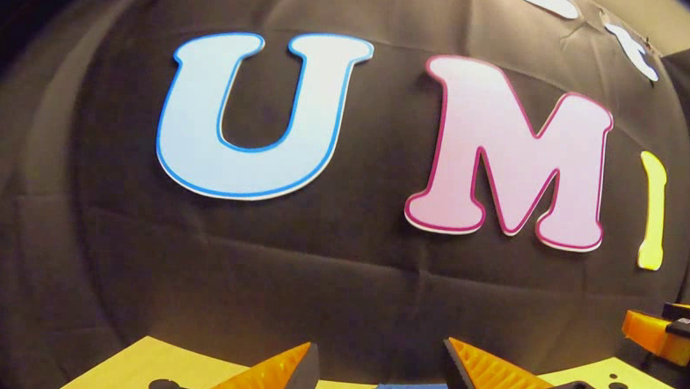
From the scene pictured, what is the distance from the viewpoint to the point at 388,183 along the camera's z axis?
37.9 cm

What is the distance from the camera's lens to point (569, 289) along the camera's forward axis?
0.34 metres

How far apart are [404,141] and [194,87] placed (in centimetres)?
35.2

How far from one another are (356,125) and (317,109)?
6.1cm

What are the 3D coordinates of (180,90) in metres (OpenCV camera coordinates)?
(-0.278, -0.209, 0.387)

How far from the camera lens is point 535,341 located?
1.096 feet

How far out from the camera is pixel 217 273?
0.38 m

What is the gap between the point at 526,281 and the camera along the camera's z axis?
347mm

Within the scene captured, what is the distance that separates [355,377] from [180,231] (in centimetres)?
38.0

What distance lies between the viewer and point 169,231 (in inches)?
15.17

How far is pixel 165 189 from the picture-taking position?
1.264 feet

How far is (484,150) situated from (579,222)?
21.8 centimetres

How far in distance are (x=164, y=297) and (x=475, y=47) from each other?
2.368ft

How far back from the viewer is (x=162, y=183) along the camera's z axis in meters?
0.39

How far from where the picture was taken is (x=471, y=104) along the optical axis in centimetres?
38.2

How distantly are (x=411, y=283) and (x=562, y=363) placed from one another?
39.3 cm

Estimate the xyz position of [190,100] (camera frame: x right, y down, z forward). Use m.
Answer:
(-0.251, -0.180, 0.384)

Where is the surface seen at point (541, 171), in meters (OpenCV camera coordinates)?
(0.300, -0.053, 0.360)
